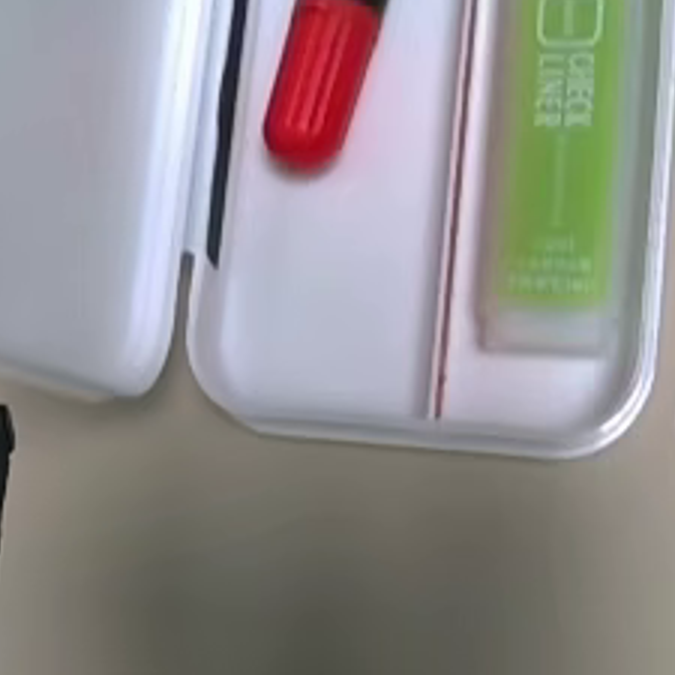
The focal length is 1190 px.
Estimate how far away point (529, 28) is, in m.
0.223
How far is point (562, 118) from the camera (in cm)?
21.8
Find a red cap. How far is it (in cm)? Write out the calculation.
Position in the image: (334, 28)
Endpoints: (280, 71), (358, 93)
Apparent span = √((358 - 280)² + (93 - 71)²) = 81 px
Actual span ≈ 1.6 cm
Distance = focal length · actual span / apparent span = 1190 · 1.6 / 81 = 23.5 cm
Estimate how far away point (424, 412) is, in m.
0.223
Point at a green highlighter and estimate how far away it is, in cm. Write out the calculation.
Position in the image: (568, 106)
Endpoints: (500, 61), (640, 71)
Apparent span = √((640 - 500)² + (71 - 61)²) = 140 px
Actual span ≈ 2.6 cm
Distance = focal length · actual span / apparent span = 1190 · 2.6 / 140 = 22.1 cm
